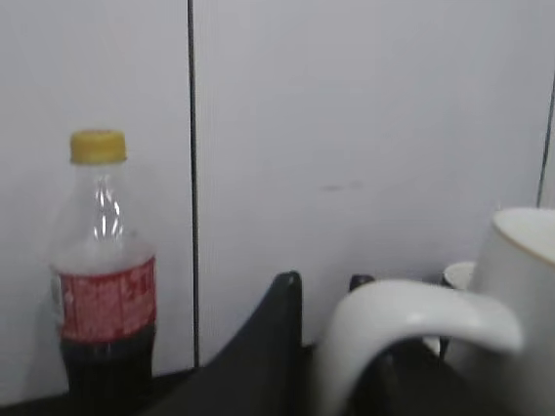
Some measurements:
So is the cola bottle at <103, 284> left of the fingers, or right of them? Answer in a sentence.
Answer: In this image, the cola bottle at <103, 284> sits on the gripper's left.
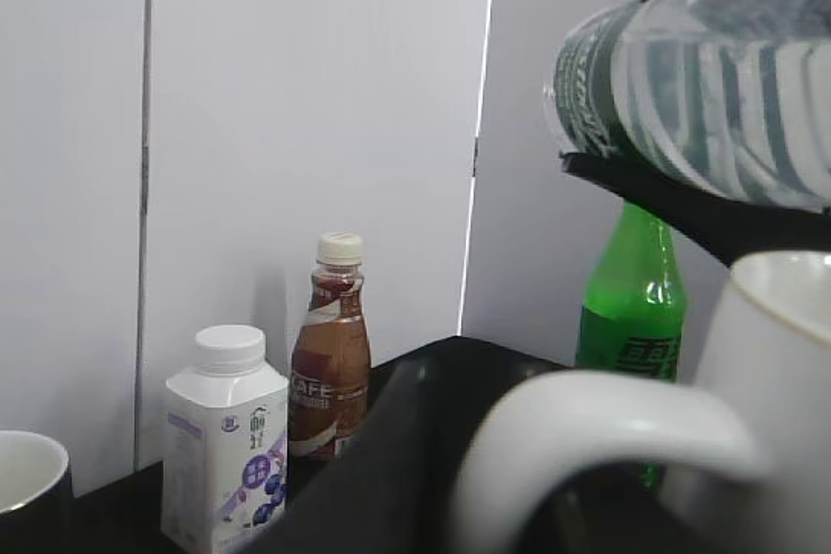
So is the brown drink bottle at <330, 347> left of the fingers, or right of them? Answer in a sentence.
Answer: In this image, the brown drink bottle at <330, 347> sits on the gripper's left.
